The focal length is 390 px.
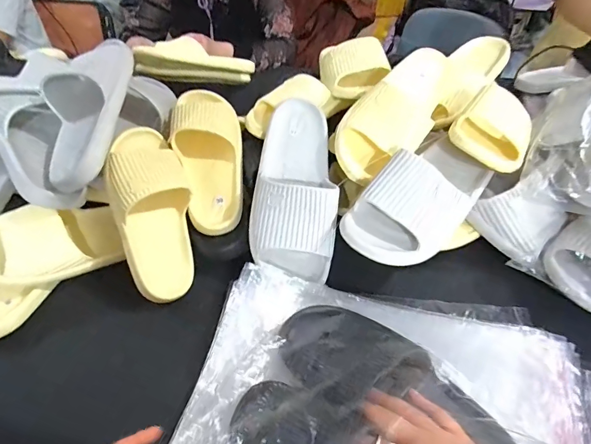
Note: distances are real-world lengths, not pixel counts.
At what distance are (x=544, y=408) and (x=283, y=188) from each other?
1.208 ft

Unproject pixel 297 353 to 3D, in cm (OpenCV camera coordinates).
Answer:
(0.2, 13.8, 41.2)

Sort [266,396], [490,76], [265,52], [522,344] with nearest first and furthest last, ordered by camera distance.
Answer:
[266,396] → [522,344] → [490,76] → [265,52]

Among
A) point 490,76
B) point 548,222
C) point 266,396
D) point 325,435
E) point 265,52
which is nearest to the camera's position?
point 325,435

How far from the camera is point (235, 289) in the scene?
1.608 feet

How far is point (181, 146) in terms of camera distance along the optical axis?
0.570 meters

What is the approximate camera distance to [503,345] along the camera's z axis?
1.452ft

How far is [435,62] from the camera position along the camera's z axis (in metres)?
0.597

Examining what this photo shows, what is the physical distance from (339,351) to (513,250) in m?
0.287

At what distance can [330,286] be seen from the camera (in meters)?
0.516

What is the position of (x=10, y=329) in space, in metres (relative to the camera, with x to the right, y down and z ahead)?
(-0.372, 0.140, 0.513)

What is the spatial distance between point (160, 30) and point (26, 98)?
2.428ft

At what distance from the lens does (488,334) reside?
45.0cm

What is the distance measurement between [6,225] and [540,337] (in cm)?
67.5

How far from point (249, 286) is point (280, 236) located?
0.242ft

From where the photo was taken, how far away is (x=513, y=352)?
43.7 centimetres

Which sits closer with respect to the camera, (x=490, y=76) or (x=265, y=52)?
(x=490, y=76)

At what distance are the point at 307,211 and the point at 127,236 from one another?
234 millimetres

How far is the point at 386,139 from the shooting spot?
0.531 metres

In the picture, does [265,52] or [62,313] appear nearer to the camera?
[62,313]

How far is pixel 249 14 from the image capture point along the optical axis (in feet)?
3.679

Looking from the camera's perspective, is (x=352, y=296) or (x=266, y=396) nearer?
(x=266, y=396)

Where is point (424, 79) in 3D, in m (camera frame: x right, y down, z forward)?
(0.191, -0.211, 0.582)
